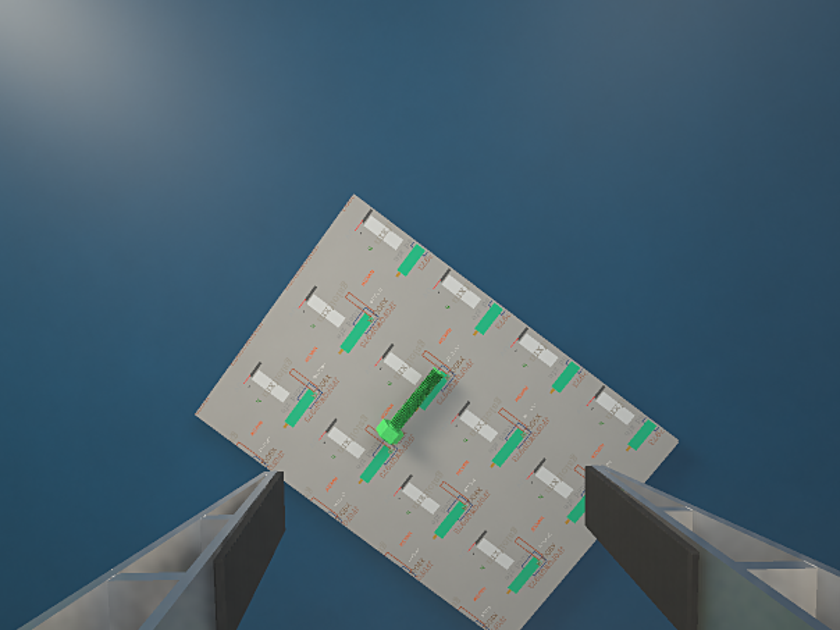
<question>Gripper fingertips — closer to the bolt located at 408,409 or pixel 481,10?</question>
<answer>the bolt located at 408,409</answer>
<question>Determine the left-right offset of the book located at 462,449 from the fingertips.</question>
<answer>1.1 in right</answer>
<question>Please find the distance between pixel 281,134 and the gripper's fingertips.</question>
<answer>approx. 8.5 in</answer>
<question>how far in front of the tool tip is the book located at 462,449, along the approach</question>
<answer>approx. 5.0 in</answer>
